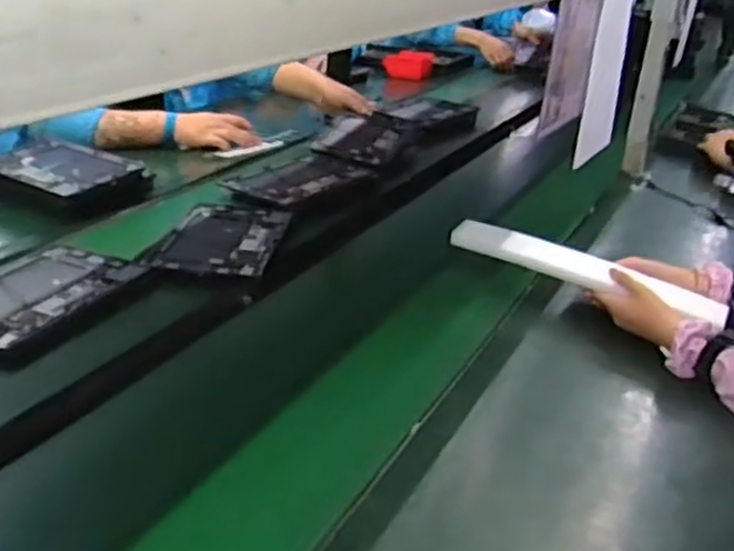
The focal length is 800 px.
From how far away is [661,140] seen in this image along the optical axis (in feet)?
6.378

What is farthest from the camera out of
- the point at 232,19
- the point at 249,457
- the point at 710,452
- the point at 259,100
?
the point at 259,100

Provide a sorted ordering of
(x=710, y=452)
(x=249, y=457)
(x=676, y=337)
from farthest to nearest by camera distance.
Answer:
(x=676, y=337) > (x=710, y=452) > (x=249, y=457)

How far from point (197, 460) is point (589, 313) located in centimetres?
57.3

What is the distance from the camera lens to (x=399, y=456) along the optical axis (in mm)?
776

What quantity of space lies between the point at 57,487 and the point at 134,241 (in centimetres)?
53.8

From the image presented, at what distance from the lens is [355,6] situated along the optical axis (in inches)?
19.61

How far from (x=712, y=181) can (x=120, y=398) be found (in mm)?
1400

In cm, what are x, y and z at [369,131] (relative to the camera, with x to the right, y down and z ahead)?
(0.5, -30.3, 167.6)

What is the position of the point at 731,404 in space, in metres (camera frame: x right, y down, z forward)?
(0.420, 0.149, 0.931)

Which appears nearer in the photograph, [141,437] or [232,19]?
[232,19]

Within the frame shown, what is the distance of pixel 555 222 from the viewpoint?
140.1cm

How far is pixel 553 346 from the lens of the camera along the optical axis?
1022 mm

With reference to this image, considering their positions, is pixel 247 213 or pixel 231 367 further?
pixel 247 213

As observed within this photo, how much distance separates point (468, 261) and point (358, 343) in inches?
11.70

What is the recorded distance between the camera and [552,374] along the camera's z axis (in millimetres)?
981

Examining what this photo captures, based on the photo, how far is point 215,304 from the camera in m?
1.032

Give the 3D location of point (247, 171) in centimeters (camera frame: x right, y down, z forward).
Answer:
(-22.5, -19.6, 150.1)

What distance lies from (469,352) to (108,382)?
1.337ft

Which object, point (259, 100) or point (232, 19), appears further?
point (259, 100)

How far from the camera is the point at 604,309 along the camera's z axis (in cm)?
107.4

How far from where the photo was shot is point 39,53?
0.294 metres

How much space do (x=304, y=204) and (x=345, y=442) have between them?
616 mm
